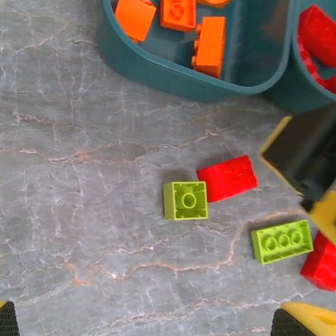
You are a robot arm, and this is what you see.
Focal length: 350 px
how far to the long red brick located at (323, 263) from the fingertips
(Unit: metres) A rough figure will do.
=> around 0.31 meters
